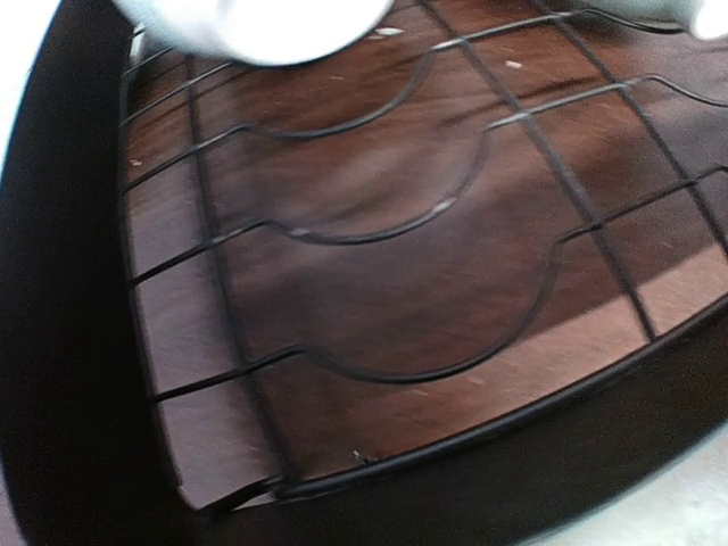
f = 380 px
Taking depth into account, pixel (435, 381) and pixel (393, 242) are 42 mm apart.
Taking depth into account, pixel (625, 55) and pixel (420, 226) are 118 mm apart.
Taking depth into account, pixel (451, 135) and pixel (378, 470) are 104 mm apart.
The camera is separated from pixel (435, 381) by 100 mm.
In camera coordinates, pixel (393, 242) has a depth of 112 mm.
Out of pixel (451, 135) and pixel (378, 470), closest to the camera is pixel (378, 470).
